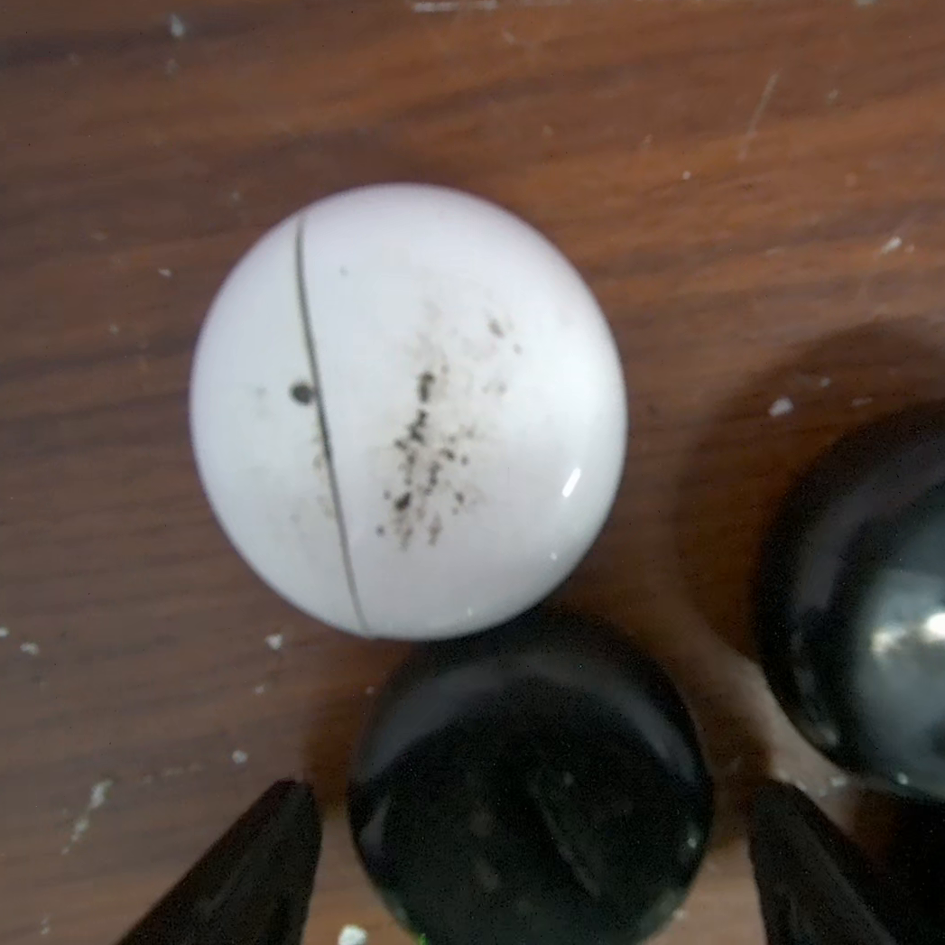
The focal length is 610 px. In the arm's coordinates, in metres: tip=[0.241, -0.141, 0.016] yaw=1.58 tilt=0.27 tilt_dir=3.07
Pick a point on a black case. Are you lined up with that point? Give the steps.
Black case: pixel (529, 764)
Going straight down, the gripper lands at: (526, 784)
Gap right in the picture ≈ 0.000 m
Gap up in the picture ≈ 0.017 m
Picture right, in the arm's axes = (cos(yaw), sin(yaw)) = (cos(1.58), sin(1.58)) = (-0.009, 1.000)
Picture up, in the arm's axes = (-sin(yaw), cos(yaw)) = (-1.000, -0.009)
Move = gap right * picture right + gap up * picture up = 0.000 * (-0.009, 1.000) + 0.017 * (-1.000, -0.009) = (-0.017, 0.000) m
Target = tip + move = (0.241, -0.141) + (-0.017, 0.000) = (0.224, -0.141) m
Length of the move = sqrt((-0.017)^2 + 0.000^2) = 0.017 m
Lined up (within 0.02 m)? 0.017 < 0.02, so yes
